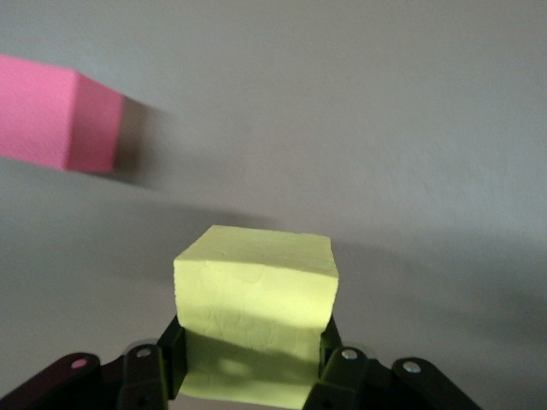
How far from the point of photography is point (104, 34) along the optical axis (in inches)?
9.69

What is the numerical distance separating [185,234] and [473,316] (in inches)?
9.50

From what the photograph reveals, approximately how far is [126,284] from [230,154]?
5.38 inches

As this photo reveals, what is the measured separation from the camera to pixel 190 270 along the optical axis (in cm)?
12.6

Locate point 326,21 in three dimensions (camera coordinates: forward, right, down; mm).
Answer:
(241, 37, -137)

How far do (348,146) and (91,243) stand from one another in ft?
0.718

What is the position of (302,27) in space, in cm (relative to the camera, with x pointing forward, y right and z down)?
(24.2, 2.0, -13.3)

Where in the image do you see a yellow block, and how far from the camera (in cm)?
[255, 307], 12.7 cm

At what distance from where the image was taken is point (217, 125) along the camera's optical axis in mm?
252

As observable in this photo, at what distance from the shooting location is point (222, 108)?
250mm

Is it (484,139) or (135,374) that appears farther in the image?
(484,139)

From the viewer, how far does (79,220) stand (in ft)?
0.869

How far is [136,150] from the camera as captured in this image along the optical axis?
0.841 ft

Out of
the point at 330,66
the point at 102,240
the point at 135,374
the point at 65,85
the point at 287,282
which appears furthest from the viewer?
the point at 102,240

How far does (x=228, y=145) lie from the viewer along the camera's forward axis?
0.254 metres

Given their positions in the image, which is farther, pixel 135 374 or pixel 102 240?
pixel 102 240

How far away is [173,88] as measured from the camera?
0.819 ft

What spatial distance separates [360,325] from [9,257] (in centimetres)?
29.3
